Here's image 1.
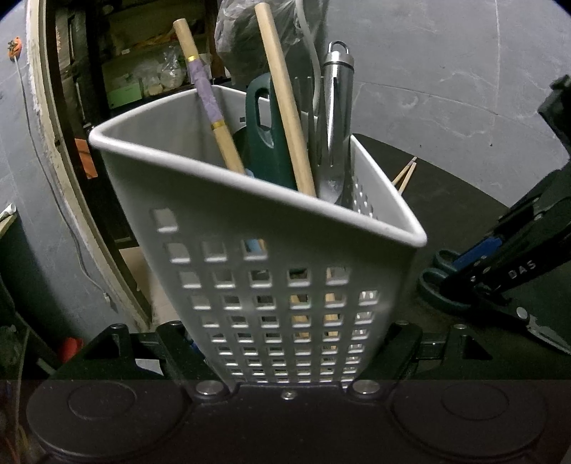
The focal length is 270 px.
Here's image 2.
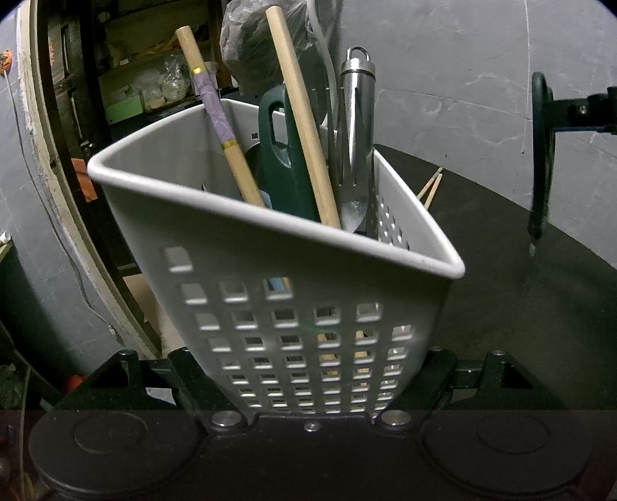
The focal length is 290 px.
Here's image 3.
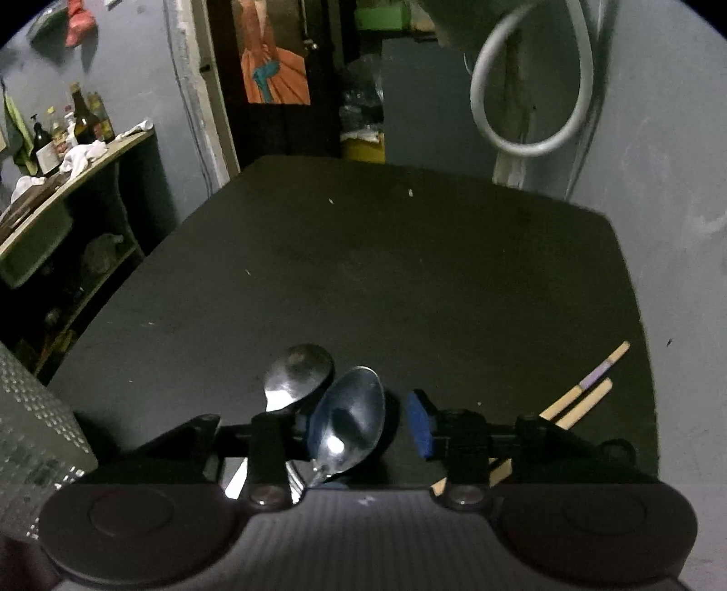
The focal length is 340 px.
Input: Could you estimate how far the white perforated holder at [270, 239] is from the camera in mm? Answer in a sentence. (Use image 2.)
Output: The white perforated holder at [270, 239] sits about 54 millimetres away.
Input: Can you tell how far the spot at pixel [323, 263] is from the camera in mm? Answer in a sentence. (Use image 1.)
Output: It's about 68 millimetres away.
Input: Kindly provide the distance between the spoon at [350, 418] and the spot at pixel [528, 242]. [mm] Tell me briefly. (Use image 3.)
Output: About 246 millimetres, straight-line.
